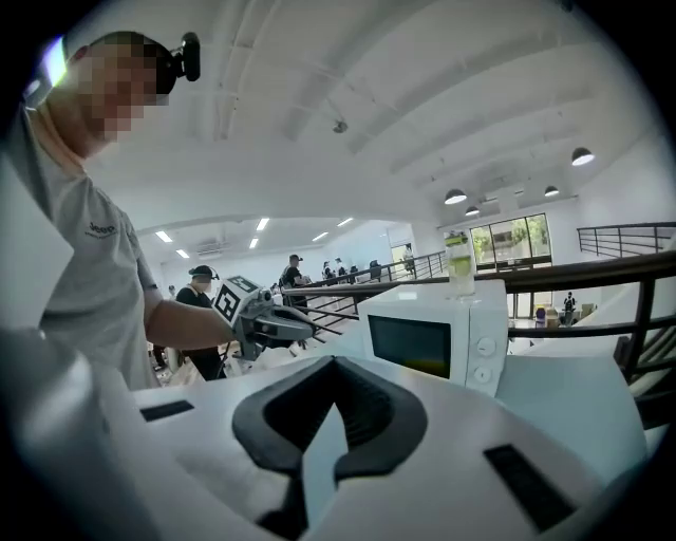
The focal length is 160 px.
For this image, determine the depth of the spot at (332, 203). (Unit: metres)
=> 2.66 metres
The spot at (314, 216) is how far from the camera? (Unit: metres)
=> 2.48 metres
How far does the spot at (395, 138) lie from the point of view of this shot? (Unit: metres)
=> 2.51 metres
